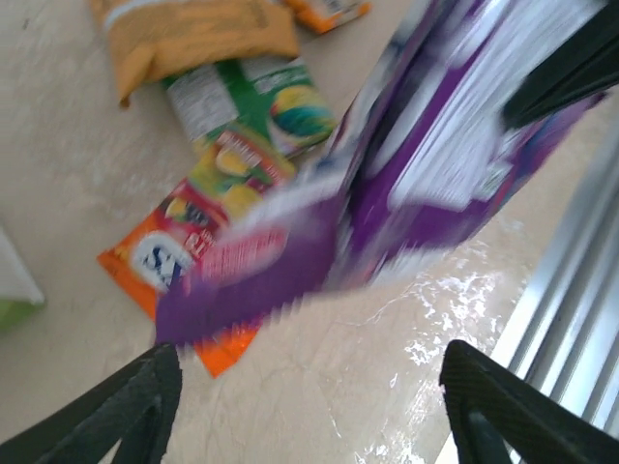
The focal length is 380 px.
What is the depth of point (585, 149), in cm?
37.4
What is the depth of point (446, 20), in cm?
7.8
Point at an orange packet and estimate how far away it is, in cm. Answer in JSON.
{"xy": [160, 39], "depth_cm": 29.4}
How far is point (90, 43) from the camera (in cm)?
36.6
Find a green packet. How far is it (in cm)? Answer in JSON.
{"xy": [267, 94], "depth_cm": 33.2}
